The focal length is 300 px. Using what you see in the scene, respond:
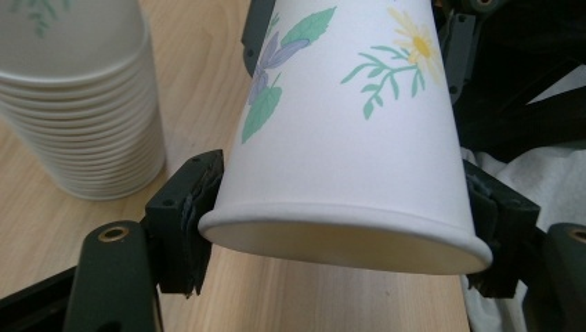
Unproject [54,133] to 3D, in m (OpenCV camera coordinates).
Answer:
(-0.107, -0.015, 0.134)

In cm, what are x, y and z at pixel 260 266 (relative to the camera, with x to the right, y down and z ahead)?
(-2.1, 6.5, 19.5)

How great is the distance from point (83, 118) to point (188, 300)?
11.3 cm

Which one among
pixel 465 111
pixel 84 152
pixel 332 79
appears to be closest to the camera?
pixel 332 79

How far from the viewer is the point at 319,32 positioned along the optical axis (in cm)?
6.5

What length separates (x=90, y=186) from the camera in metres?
0.17

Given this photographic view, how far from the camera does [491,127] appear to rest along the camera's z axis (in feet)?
1.11

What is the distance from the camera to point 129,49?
12.8cm

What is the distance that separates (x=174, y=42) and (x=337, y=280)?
256 mm

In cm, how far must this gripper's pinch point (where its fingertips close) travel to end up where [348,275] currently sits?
12.0

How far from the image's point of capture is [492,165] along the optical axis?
32.1cm

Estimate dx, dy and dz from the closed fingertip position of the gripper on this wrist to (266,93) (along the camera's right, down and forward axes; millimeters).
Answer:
(-16, -24, -43)

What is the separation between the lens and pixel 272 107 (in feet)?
0.22

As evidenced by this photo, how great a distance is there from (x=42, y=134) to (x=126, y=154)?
38 millimetres

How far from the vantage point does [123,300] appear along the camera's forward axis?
0.05 meters

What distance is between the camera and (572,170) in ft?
0.84

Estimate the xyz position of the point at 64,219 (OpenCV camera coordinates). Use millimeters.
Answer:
(-138, 32, 180)

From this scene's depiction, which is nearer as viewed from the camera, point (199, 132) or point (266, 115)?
point (266, 115)

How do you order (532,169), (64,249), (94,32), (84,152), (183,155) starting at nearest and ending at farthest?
(94,32) → (84,152) → (64,249) → (183,155) → (532,169)

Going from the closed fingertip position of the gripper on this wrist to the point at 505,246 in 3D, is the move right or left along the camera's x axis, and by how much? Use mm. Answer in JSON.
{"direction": "right", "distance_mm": 39}

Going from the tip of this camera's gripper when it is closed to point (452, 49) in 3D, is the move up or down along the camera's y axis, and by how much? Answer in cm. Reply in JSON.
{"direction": "up", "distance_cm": 5.5}

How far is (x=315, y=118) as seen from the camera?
0.06 metres

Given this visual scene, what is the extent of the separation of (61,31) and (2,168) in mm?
140

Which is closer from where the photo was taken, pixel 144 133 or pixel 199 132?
pixel 144 133

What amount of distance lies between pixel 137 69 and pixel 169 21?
0.650 feet

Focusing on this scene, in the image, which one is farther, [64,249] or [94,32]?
[64,249]

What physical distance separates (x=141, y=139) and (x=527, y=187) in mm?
294
